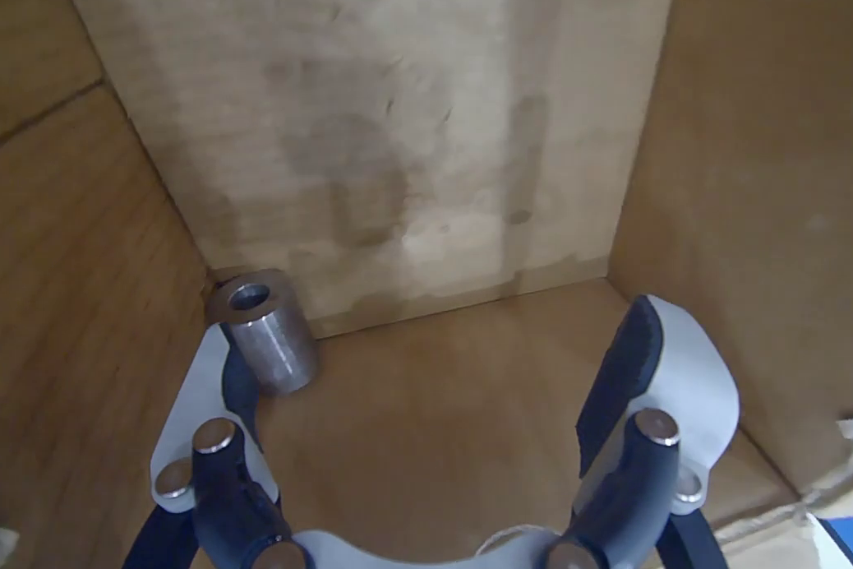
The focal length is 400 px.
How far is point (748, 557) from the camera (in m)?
0.156
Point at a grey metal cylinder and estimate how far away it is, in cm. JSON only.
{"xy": [260, 310], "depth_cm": 17.7}
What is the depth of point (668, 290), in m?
0.211
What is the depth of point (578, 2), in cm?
15.4
